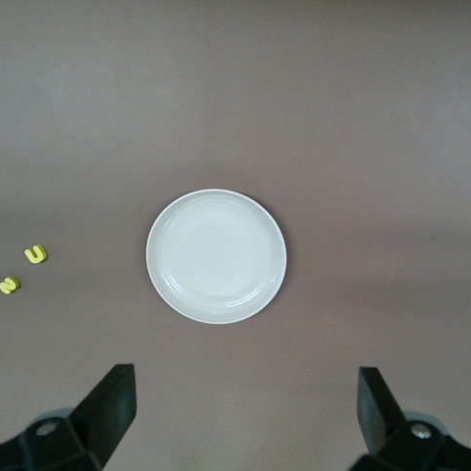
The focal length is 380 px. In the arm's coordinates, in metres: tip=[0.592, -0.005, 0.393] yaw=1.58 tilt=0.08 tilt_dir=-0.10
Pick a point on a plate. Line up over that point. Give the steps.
Plate: at (215, 245)
Spot straight below the gripper: (267, 225)
Error right in the picture ≈ -0.076 m
Error up in the picture ≈ -0.031 m
Picture right, in the arm's axes = (cos(yaw), sin(yaw)) = (cos(1.58), sin(1.58)) = (-0.009, 1.000)
Picture up, in the arm's axes = (-sin(yaw), cos(yaw)) = (-1.000, -0.009)
Move = error right × picture right + error up × picture up = -0.076 × (-0.009, 1.000) + (-0.031) × (-1.000, -0.009) = (0.032, -0.076) m
Target = tip + move = (0.592, -0.005) + (0.032, -0.076) = (0.624, -0.081) m
Length of the move = √(0.032² + (-0.076)²) = 0.082 m
Lined up before moving (within 0.02 m)? 0.082 ≥ 0.02, so no
